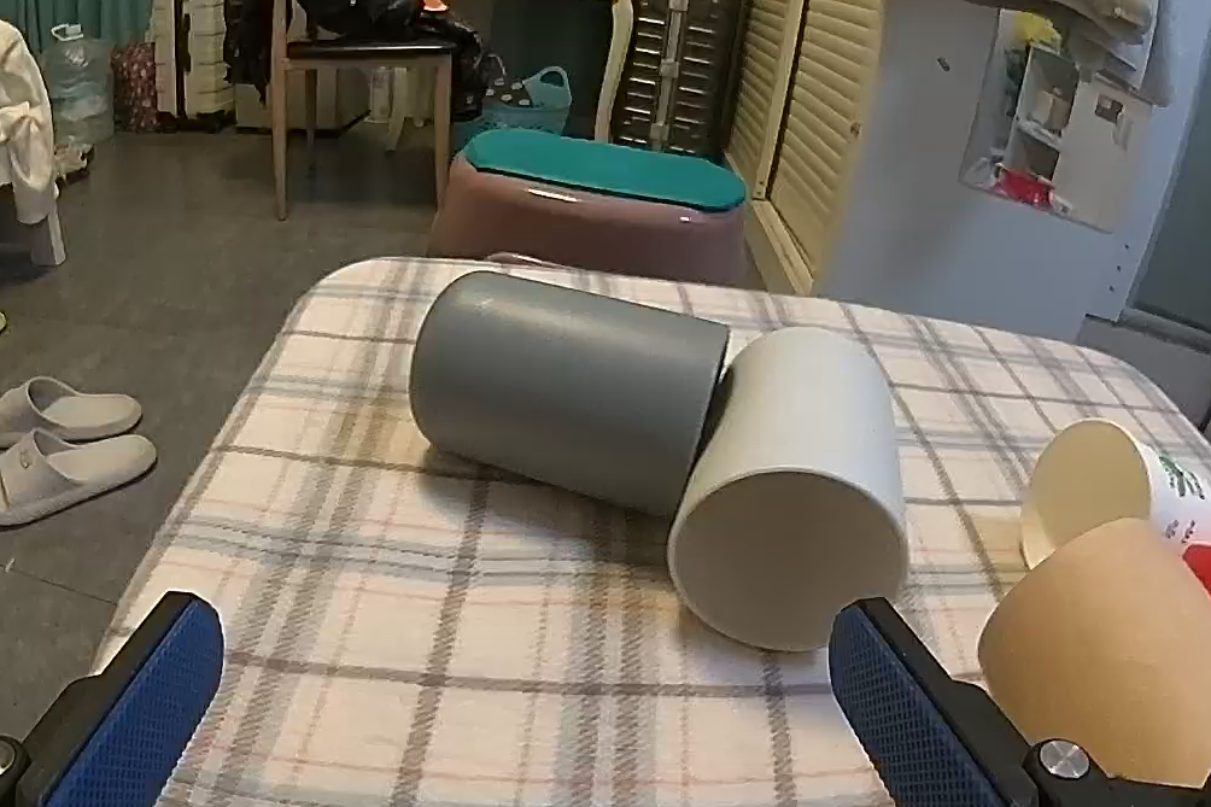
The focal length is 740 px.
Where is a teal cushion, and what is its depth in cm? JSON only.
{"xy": [534, 155], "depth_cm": 78.6}
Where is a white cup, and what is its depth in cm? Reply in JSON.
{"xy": [789, 525], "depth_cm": 19.1}
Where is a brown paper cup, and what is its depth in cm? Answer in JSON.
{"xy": [1110, 650], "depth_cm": 13.6}
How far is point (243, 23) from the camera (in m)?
1.554
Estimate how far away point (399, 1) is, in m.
1.584
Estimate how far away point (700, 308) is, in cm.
40.5
